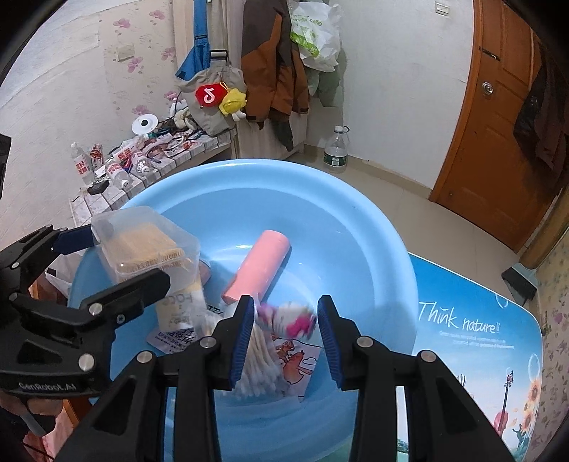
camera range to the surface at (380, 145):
123.4 centimetres
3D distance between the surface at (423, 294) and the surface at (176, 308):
26.0 centimetres
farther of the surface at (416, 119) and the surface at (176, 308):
The surface at (416, 119)
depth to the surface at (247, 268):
20.3 centimetres
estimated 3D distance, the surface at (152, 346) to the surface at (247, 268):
12.2 centimetres
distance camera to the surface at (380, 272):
14.1 centimetres
